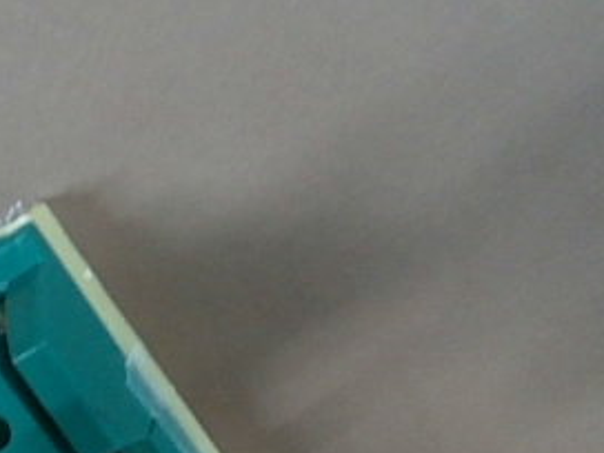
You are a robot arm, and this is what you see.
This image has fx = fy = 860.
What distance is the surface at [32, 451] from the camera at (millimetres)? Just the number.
162
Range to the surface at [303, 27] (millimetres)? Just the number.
193
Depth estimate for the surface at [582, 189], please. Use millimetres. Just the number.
207
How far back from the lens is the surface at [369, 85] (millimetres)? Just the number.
197
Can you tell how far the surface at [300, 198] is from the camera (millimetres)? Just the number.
202
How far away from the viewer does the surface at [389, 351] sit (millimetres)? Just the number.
212
